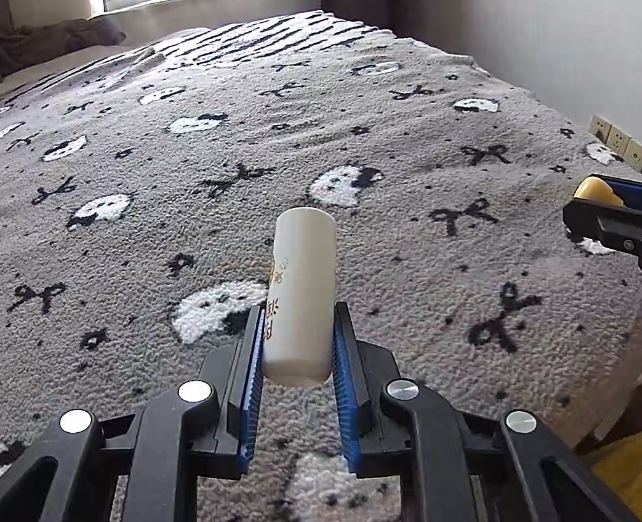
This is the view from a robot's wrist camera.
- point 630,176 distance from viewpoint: 0.461 m
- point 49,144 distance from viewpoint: 0.600 m
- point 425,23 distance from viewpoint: 1.646 m
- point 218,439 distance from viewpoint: 0.071 m
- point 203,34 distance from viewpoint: 1.134 m
